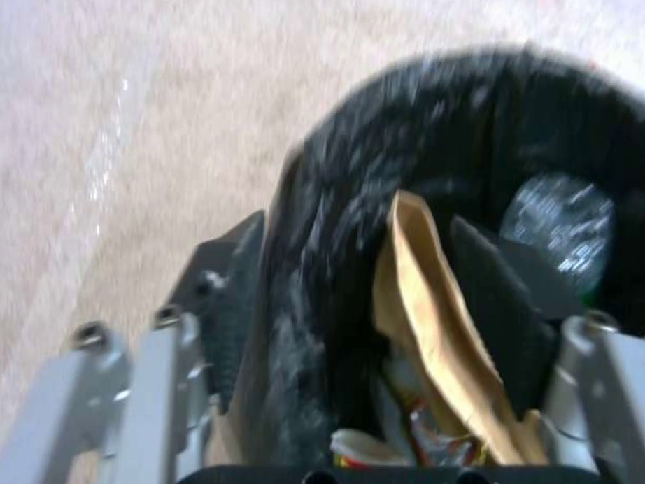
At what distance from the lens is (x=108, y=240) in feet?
1.295

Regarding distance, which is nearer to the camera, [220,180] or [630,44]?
[220,180]

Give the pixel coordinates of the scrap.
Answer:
(433, 325)

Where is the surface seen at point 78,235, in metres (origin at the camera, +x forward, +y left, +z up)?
(0.395, 0.284, 0.006)

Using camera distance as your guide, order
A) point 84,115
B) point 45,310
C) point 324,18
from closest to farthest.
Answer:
point 45,310 < point 84,115 < point 324,18

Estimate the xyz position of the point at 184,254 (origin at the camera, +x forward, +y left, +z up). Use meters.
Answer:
(0.397, 0.160, -0.011)

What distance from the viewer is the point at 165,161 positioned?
445 millimetres

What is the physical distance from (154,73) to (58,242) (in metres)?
0.224

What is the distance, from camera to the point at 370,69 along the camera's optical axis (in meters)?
0.553

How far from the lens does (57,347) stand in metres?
0.346

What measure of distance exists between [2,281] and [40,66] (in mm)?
259

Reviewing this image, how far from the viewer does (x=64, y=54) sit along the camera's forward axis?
1.643 ft

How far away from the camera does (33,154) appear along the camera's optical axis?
1.413 feet

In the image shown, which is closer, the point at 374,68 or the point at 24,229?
the point at 24,229

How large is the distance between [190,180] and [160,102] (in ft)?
0.382

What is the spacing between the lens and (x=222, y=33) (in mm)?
550

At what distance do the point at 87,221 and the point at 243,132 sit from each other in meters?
0.207

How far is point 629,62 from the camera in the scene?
639mm
